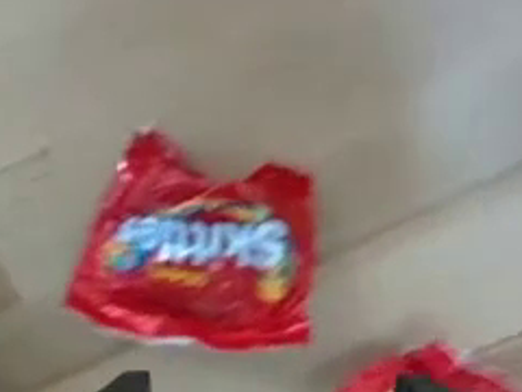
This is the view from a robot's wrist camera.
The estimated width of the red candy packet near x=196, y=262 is 2.0 inches.
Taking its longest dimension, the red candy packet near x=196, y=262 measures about 2.9 inches.
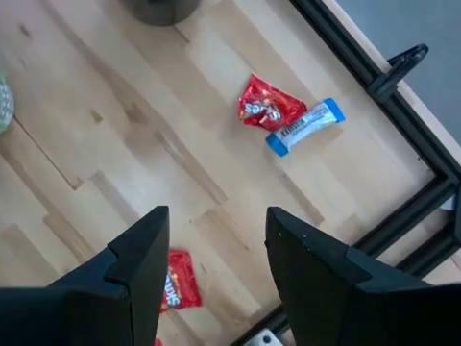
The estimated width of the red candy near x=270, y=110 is 2.7 inches.
